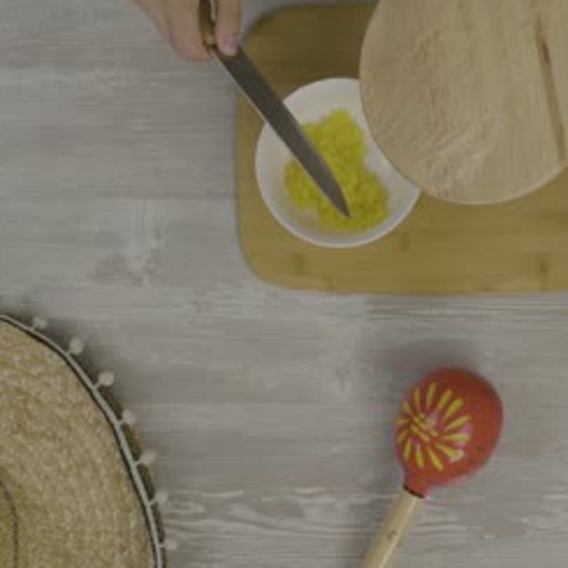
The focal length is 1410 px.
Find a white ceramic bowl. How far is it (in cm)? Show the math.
Pixel: (376, 163)
Edges: (297, 91), (360, 244)
Apparent size = sqrt((360 - 297)^2 + (244 - 91)^2) = 165 px
True size: about 13.8 cm
Distance = focal length * true size / apparent size = 1410 * 13.8 / 165 = 117.9 cm
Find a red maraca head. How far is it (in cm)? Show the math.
Pixel: (446, 430)
Edges: (411, 492), (476, 376)
Apparent size = sqrt((476 - 411)^2 + (492 - 376)^2) = 133 px
True size: about 11.0 cm
Distance = focal length * true size / apparent size = 1410 * 11.0 / 133 = 116.6 cm
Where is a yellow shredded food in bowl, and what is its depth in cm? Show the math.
Pixel: (346, 172)
Edges: (323, 119), (355, 230)
Apparent size = sqrt((355 - 323)^2 + (230 - 119)^2) = 116 px
True size: about 9.8 cm
Distance = focal length * true size / apparent size = 1410 * 9.8 / 116 = 119.1 cm
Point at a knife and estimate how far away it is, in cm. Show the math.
Pixel: (274, 112)
Edges: (200, 1), (348, 216)
Apparent size = sqrt((348 - 200)^2 + (216 - 1)^2) = 261 px
True size: about 20.0 cm
Distance = focal length * true size / apparent size = 1410 * 20.0 / 261 = 108.0 cm
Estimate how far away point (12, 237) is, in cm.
126.3
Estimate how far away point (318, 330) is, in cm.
124.5
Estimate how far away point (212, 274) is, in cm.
125.2
